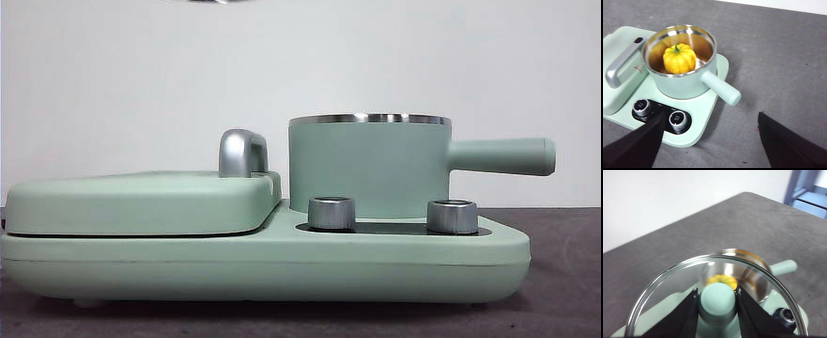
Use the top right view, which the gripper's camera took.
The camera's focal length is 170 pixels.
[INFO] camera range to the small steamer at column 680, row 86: 33.4 cm
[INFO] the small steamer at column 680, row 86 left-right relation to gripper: left
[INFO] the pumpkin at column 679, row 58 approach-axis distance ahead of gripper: 26.8 cm
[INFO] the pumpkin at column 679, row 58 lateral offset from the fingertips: left by 7.3 cm
